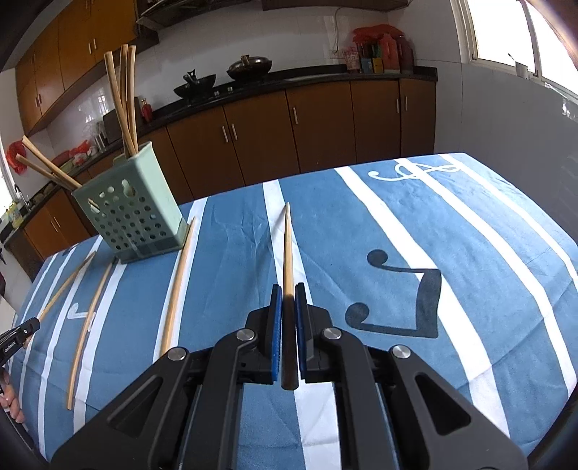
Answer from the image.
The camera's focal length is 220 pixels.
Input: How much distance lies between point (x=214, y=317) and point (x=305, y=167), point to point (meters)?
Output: 1.396
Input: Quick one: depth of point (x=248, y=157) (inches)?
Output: 53.5
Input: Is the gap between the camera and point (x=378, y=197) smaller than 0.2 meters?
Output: No.
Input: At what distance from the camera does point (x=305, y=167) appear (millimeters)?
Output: 1472
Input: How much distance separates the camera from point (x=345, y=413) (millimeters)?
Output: 43
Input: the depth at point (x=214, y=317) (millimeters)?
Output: 196
